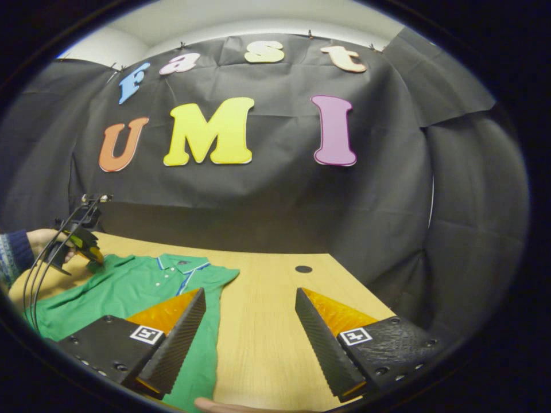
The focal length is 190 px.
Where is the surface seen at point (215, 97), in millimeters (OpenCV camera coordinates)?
(-228, -512, 599)

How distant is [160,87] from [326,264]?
1176 mm

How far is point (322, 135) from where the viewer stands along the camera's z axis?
57.6 centimetres

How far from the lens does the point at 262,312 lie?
0.311 metres

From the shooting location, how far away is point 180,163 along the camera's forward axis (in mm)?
598

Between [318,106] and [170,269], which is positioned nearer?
[170,269]

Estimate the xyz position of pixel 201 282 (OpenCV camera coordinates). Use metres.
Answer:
(-0.179, 0.214, 0.389)

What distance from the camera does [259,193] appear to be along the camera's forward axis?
609 mm

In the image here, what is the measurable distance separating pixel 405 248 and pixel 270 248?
546 millimetres

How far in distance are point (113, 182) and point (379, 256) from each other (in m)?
1.180

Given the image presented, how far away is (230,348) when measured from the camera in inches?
7.83

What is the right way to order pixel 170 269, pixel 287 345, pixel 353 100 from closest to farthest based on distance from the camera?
pixel 287 345 → pixel 170 269 → pixel 353 100

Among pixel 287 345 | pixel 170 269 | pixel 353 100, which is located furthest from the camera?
pixel 353 100

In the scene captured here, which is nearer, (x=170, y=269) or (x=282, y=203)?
(x=170, y=269)

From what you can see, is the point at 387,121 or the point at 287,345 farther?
the point at 387,121

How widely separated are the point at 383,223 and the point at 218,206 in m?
0.604

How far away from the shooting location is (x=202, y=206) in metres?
0.604

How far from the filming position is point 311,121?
22.97 inches

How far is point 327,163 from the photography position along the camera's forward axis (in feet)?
1.923

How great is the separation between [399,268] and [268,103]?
89.3cm

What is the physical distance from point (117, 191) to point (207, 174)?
45.0 cm

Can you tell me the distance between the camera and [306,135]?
0.586 m

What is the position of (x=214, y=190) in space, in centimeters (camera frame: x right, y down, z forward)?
(-20.8, -6.5, 60.1)
